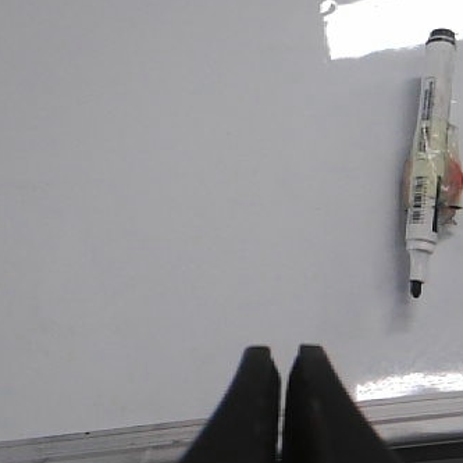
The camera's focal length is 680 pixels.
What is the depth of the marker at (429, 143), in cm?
33.9
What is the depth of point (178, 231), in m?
0.34
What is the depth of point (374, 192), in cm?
34.6
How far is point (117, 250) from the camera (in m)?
0.34
